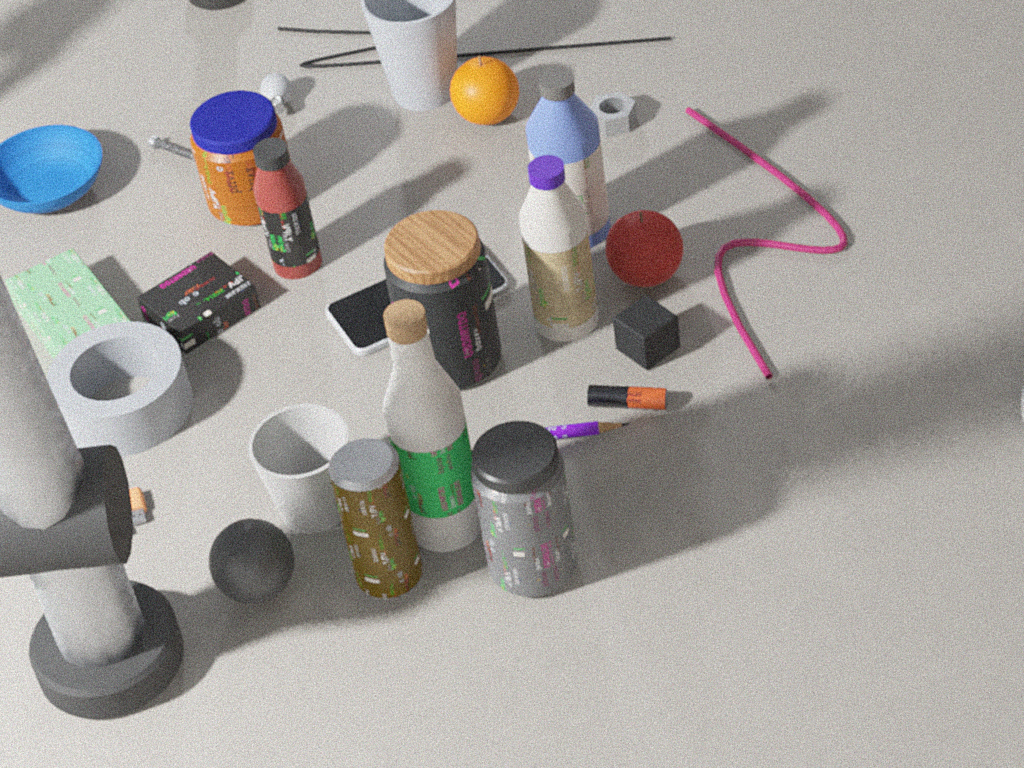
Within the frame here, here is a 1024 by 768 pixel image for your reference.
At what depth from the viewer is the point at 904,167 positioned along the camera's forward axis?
2060 mm

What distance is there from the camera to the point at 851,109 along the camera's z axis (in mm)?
2126

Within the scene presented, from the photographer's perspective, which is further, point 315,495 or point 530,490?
point 315,495

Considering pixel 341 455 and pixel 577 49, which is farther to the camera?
pixel 577 49

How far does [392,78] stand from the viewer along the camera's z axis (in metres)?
2.180

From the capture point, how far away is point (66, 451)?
5.134 feet

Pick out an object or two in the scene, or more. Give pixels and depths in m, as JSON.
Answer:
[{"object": "nut", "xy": [614, 113], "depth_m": 2.160}]

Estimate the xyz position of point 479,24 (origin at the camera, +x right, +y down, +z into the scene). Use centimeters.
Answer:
(-3.3, -36.0, 228.7)

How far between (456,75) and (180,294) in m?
0.348

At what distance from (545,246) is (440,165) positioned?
11.54 inches

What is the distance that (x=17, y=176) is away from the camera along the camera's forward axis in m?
2.188

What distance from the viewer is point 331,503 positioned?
1.807 m

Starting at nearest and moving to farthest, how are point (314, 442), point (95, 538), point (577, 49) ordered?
point (95, 538)
point (314, 442)
point (577, 49)

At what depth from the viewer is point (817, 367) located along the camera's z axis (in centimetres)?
189.6

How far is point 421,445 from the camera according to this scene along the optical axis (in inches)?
67.47

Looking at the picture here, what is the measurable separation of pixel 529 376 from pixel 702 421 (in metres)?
0.157

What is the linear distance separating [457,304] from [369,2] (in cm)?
43.6

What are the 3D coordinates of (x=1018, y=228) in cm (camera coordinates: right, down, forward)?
(44.0, -13.5, 198.6)
